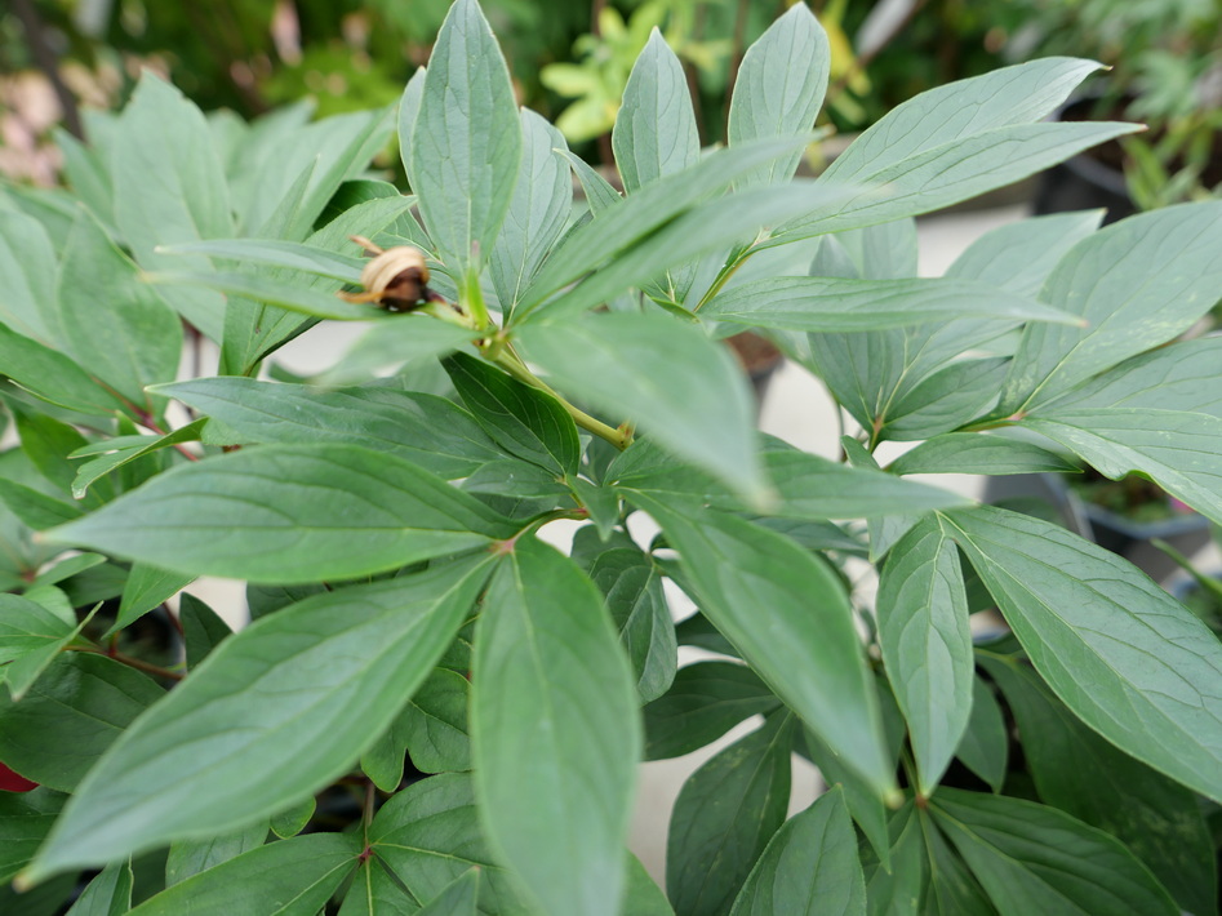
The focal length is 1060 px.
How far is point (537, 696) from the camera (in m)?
0.22
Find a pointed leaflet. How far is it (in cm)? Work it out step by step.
Pixel: (288, 515)
Edge pixels: (48, 534), (509, 523)
Span in the image = √((509 - 48)² + (534 - 523)²) = 461 px
Actual span ≈ 10.0 cm
Depth = focal length × actual span / span in the image = 1060 × 10.0 / 461 = 23.0 cm
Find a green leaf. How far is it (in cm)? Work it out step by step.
Pixel: (267, 716)
Edge pixels: (35, 871), (484, 569)
Span in the image = √((484 - 35)² + (871 - 569)²) = 541 px
Actual span ≈ 10.9 cm
Depth = focal length × actual span / span in the image = 1060 × 10.9 / 541 = 21.4 cm
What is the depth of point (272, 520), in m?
0.23
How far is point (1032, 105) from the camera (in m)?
0.29
